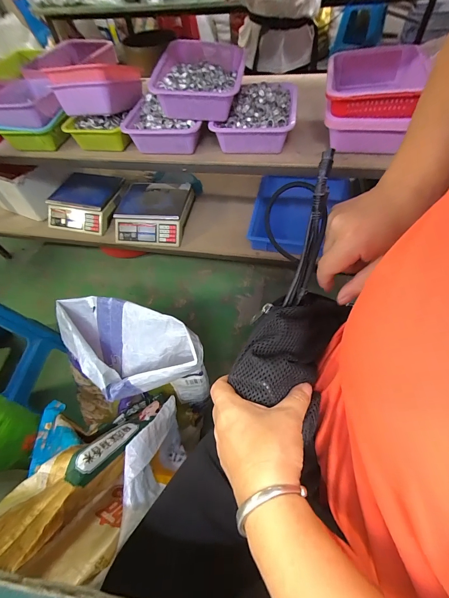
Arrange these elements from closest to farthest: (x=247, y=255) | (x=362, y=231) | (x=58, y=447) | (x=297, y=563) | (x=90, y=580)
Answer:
(x=297, y=563) < (x=362, y=231) < (x=90, y=580) < (x=58, y=447) < (x=247, y=255)

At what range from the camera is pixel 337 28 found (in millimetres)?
1899

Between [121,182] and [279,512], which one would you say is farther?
[121,182]

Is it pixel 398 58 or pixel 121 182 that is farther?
pixel 121 182

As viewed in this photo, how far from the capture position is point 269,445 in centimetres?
19.9

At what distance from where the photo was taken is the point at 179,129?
725 mm

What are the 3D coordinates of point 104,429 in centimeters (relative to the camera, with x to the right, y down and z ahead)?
(-23.1, 25.1, 52.6)

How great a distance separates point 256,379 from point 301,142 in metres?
0.733

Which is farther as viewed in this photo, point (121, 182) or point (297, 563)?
point (121, 182)

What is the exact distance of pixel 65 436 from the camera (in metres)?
0.470

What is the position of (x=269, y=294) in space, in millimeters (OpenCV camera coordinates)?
(199, -19, 1195)

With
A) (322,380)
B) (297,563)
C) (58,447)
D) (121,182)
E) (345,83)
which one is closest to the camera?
(297,563)

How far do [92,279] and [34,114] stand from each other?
62.4 centimetres

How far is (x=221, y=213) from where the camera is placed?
123.0cm

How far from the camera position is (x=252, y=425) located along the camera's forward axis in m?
0.216

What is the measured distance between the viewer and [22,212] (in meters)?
1.300

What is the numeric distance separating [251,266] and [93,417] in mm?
873

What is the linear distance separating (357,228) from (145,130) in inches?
27.72

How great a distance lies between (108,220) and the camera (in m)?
1.179

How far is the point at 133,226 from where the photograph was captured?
1.124m

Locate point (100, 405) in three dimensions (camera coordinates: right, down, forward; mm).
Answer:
(-314, 270, 690)

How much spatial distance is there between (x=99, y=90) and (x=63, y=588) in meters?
0.946

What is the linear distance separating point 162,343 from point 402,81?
912 mm
